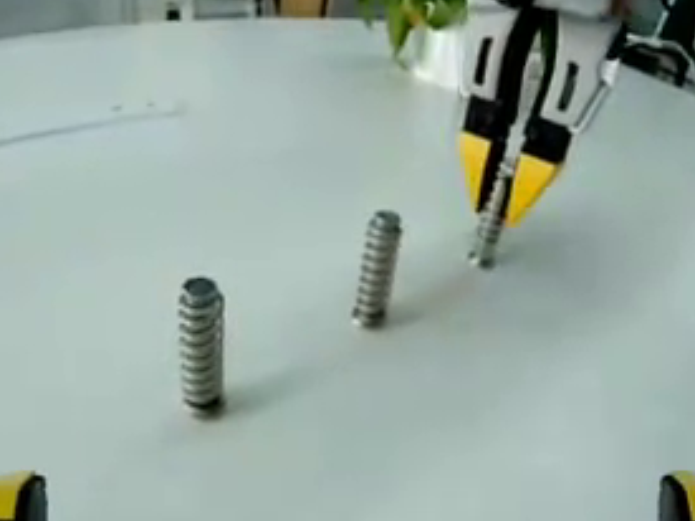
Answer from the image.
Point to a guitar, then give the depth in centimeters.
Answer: not in view
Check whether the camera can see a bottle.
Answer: no
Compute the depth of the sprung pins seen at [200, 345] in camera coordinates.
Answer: 17.9 cm
